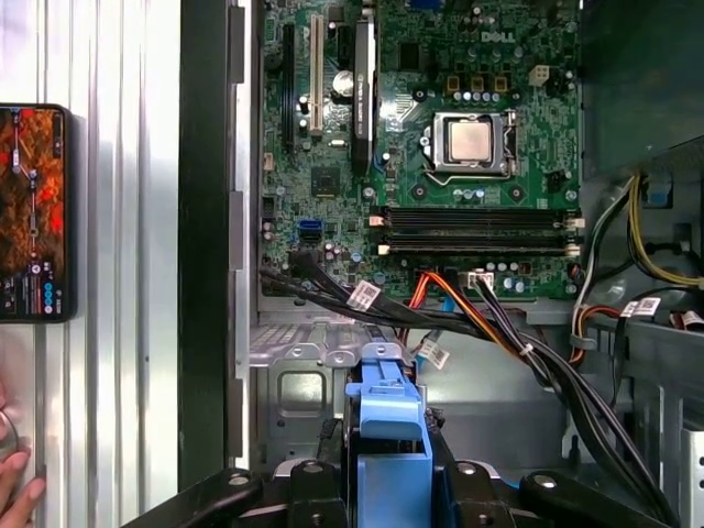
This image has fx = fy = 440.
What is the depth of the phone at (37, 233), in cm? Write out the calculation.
Actual span ≈ 16.5 cm
Edge pixels: (37, 103), (37, 321)
Span in the image = 321 - 103 = 218 px
Distance from the camera = focal length * actual span / span in the image = 440 * 16.5 / 218 = 33.3 cm
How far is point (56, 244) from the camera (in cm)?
32.7
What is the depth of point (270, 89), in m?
0.327
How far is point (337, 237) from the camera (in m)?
0.327
